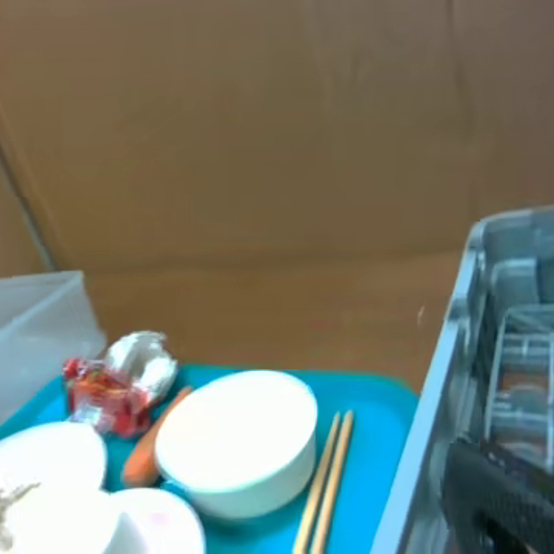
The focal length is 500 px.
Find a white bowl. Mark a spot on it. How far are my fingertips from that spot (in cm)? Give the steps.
Where the fingertips would meet: at (203, 458), depth ≈ 9.5 cm
White bowl: at (234, 443), depth ≈ 35.7 cm
Ahead = object depth - fingertip depth = 35.7 - 9.5 = 26.2 cm
Right of the fingertips ≈ 2.2 cm
Down from the fingertips ≈ 8.6 cm
Distance = sqrt(ahead^2 + right^2 + down^2) = sqrt(26.2^2 + 2.2^2 + 8.6^2) = 27.7 cm
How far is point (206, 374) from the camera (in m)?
0.506
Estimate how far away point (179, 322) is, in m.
0.671
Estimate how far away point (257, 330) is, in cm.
58.5
